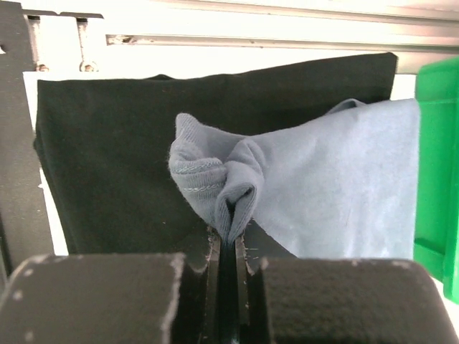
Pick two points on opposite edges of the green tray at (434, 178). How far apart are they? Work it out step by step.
Physical size ≈ 21.4 cm
Opposite edges: (436, 62), (436, 278)
Apparent size = 278 − 62 = 216 px
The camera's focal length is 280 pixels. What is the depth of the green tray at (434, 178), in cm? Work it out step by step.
Depth = focal length × physical size ÷ apparent size = 280 × 21.4 ÷ 216 = 27.7 cm
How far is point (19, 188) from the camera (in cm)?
19.1
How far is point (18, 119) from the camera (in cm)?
18.6
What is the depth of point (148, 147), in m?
0.188
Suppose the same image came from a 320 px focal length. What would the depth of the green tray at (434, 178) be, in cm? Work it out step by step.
Depth = focal length × physical size ÷ apparent size = 320 × 21.4 ÷ 216 = 31.7 cm
